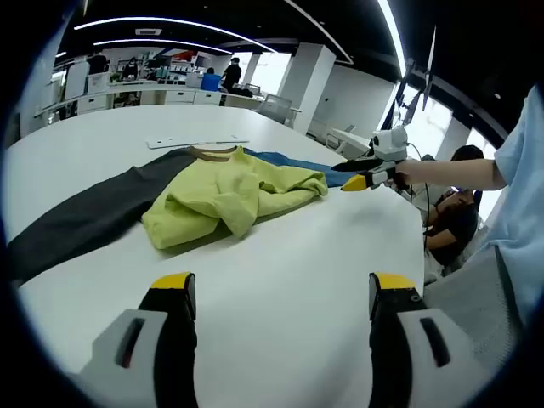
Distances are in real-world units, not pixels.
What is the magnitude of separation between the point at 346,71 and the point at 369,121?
1705mm

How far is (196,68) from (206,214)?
5514 mm

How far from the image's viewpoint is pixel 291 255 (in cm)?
21.7

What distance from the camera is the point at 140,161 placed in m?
0.261

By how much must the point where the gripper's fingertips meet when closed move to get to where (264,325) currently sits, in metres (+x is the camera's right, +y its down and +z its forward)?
(-0.012, 0.064, 0.010)

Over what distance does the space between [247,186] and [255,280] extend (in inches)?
4.96

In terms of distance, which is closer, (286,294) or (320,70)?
(286,294)

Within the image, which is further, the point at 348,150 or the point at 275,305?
the point at 348,150

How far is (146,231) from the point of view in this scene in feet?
0.539

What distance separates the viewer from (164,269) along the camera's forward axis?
5.54 inches

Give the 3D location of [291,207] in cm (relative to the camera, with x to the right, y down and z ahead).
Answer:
(1.8, 1.4, 30.3)

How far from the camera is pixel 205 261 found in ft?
0.554

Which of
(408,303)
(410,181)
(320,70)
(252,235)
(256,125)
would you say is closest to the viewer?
(408,303)

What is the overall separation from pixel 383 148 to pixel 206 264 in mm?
379

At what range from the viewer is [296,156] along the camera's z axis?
0.542m

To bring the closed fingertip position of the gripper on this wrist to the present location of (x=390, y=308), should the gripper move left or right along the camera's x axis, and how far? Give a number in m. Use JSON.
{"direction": "right", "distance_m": 0.057}

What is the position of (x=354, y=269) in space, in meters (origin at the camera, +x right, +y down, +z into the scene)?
(0.105, 0.100, 0.228)

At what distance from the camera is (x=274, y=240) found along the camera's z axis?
0.228 metres

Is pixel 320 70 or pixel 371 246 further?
pixel 320 70

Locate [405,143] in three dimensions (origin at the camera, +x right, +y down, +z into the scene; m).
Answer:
(0.265, -0.119, 0.301)

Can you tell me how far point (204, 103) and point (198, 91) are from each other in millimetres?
200

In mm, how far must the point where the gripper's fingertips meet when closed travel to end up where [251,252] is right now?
84

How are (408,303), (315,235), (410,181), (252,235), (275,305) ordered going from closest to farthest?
(408,303), (275,305), (252,235), (315,235), (410,181)

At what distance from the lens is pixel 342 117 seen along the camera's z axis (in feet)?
14.832

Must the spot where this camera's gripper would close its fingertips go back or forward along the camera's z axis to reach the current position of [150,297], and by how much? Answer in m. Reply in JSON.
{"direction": "back", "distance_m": 0.058}

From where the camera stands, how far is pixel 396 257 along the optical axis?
0.922 feet

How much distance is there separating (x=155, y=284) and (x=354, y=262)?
0.250 metres
